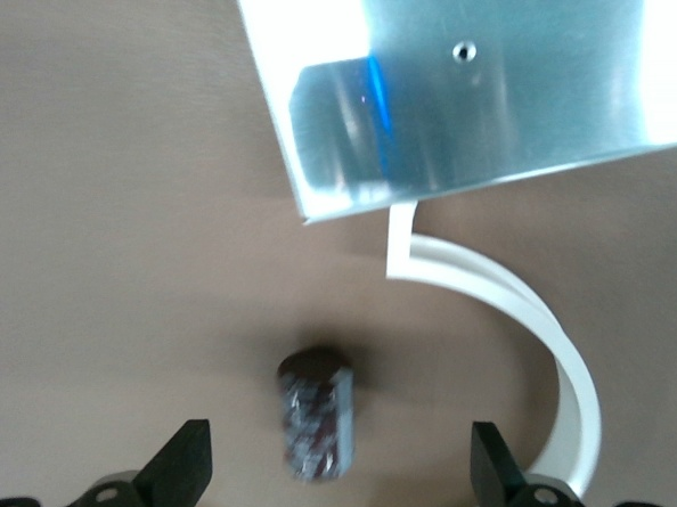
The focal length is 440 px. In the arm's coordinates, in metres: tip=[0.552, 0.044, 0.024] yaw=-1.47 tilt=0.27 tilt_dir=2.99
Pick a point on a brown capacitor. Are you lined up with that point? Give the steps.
Brown capacitor: pixel (315, 376)
Spot straight below the gripper: (343, 430)
Offset right in the image: about -0.011 m
Offset up in the image: about 0.022 m
Image right, in the arm's axes = (cos(yaw), sin(yaw)) = (cos(-1.47), sin(-1.47)) = (0.101, -0.995)
Image up, in the arm's axes = (-sin(yaw), cos(yaw)) = (0.995, 0.101)
Move = offset right * image right + offset up * image up = -0.011 * (0.101, -0.995) + 0.022 * (0.995, 0.101) = (0.021, 0.013) m
New position = tip + move = (0.552, 0.044) + (0.021, 0.013) = (0.573, 0.057) m
Distance to move = sqrt(0.021^2 + 0.013^2) = 0.025 m
Lined up (within 0.02 m)? 0.025 >= 0.02, so no
